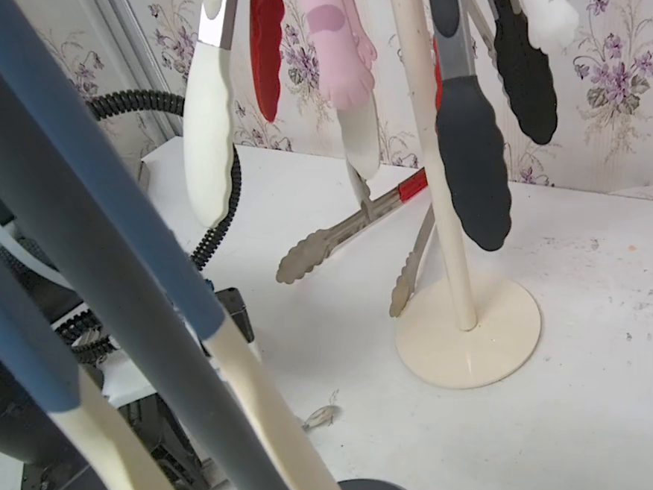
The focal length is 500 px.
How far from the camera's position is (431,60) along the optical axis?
0.327 meters

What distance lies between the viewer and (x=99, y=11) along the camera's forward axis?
3.051ft

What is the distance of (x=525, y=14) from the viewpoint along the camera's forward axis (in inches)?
10.80

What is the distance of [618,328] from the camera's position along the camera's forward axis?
40.1cm

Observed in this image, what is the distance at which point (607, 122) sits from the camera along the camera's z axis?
56.1cm

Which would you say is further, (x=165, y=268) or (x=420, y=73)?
(x=420, y=73)

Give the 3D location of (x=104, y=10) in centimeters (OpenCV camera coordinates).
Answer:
(-31.3, -32.6, 92.6)

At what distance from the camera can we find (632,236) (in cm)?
48.3

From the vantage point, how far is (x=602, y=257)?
47.4 centimetres

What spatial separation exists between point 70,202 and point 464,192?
7.90 inches

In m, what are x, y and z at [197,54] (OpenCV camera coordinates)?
(-0.060, -0.091, 0.301)

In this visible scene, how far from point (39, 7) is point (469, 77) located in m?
0.812

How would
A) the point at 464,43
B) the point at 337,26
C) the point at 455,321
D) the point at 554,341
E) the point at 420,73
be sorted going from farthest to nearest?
the point at 455,321
the point at 554,341
the point at 420,73
the point at 337,26
the point at 464,43

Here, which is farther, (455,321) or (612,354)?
(455,321)

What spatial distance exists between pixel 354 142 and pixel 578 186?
421mm

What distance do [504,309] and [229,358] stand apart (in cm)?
37.4

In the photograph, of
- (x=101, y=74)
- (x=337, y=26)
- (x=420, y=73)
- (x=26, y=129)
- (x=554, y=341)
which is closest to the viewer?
(x=26, y=129)

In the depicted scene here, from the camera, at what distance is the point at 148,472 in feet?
0.442

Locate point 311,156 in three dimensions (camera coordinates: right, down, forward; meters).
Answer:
(-0.011, -0.122, 0.810)

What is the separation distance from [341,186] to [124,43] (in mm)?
453

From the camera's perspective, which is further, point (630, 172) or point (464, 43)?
point (630, 172)

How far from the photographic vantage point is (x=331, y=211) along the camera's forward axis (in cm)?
68.1

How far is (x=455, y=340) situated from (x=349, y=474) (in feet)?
0.475
